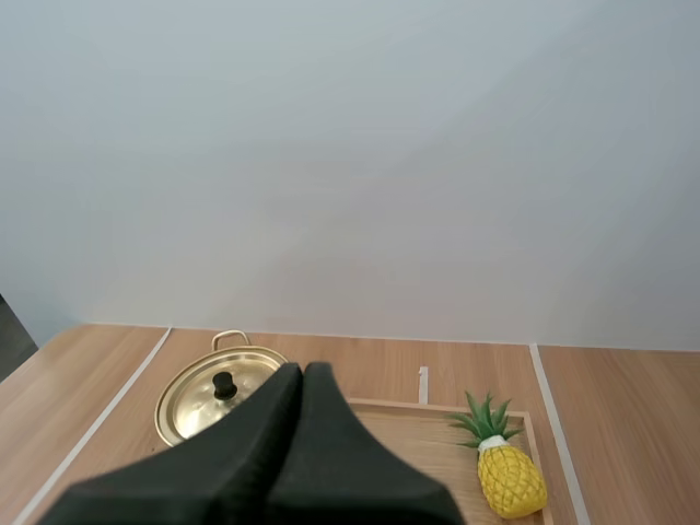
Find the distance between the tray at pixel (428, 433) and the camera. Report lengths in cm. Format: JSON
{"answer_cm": 52.1}
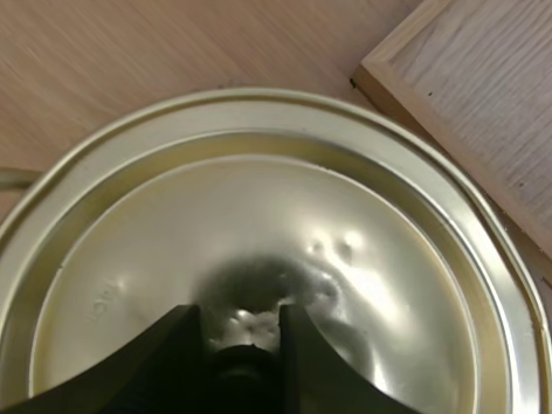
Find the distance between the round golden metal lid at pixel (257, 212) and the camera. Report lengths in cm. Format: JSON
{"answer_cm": 14.1}
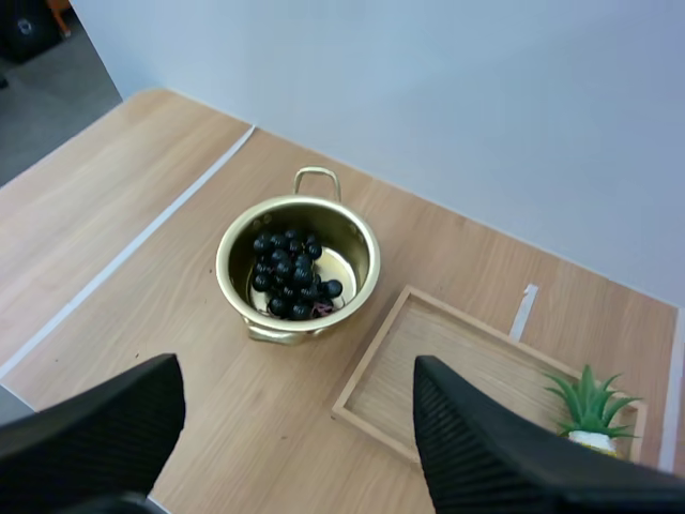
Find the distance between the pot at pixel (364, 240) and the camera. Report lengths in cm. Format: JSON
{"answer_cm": 40.6}
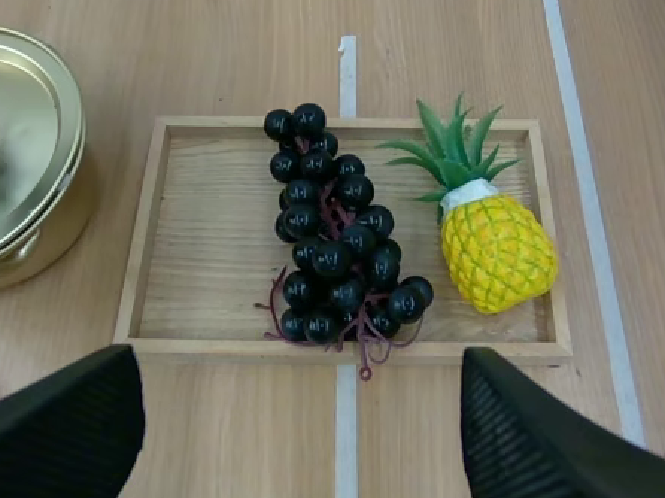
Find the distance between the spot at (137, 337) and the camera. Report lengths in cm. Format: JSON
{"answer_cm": 35.5}
